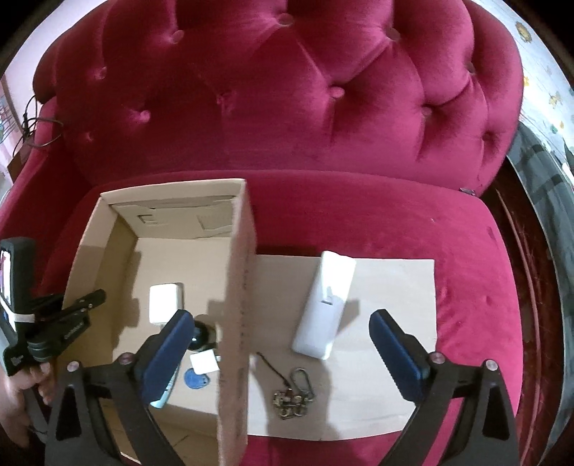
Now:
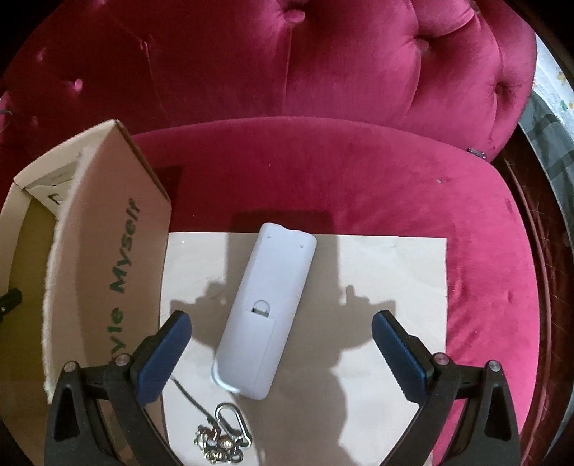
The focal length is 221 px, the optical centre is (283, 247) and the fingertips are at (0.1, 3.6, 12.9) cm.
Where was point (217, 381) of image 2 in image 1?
[295, 350]
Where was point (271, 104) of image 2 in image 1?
[317, 160]
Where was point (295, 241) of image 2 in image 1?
[344, 262]
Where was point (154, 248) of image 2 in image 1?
[252, 265]
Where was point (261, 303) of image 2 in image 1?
[327, 297]
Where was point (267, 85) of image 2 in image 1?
[314, 145]
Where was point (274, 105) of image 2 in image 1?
[319, 161]
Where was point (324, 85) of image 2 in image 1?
[355, 147]
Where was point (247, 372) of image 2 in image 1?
[317, 341]
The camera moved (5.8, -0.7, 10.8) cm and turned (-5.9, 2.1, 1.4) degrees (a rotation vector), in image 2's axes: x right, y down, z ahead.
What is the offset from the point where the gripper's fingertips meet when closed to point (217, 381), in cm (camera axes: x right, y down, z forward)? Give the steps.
Same point in image 1: (295, 350)
Lens distortion: too large to triangulate
Depth by eye ≈ 13.5 cm
Right of the camera ≈ -4.8 cm
Down from the camera ≈ 9.8 cm
From the fingertips = (right, down, depth) − fingertips = (-4.8, 9.8, 13.5) − (0.1, 3.6, 12.9) = (-4.9, 6.2, 0.6) cm
Between the fingers? no
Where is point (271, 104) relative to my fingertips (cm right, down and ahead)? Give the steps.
Same point in image 1: (317, 160)
Lens distortion: too large to triangulate
Depth by eye ≈ 25.1 cm
Right of the camera ≈ -1.6 cm
Down from the camera ≈ -19.3 cm
From the fingertips = (right, down, depth) − fingertips = (-1.6, -19.3, 25.1) − (0.1, 3.6, 12.9) = (-1.7, -22.9, 12.2) cm
Between the fingers? no
